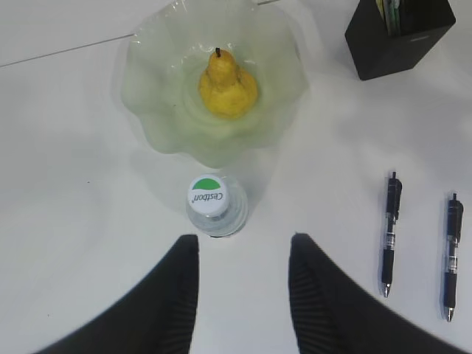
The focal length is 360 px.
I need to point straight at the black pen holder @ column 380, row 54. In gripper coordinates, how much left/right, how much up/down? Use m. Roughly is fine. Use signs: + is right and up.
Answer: [0.16, 0.04]
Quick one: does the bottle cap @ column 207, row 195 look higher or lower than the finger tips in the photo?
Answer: higher
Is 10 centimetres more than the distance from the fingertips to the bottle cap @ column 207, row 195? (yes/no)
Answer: no
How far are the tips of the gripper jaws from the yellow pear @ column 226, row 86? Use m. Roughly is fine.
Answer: 0.32
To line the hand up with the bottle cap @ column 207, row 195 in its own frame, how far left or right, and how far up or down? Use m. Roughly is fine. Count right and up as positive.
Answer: [-0.03, -0.05]
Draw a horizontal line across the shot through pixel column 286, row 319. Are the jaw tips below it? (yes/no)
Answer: no
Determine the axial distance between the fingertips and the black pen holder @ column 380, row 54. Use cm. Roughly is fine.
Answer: 33
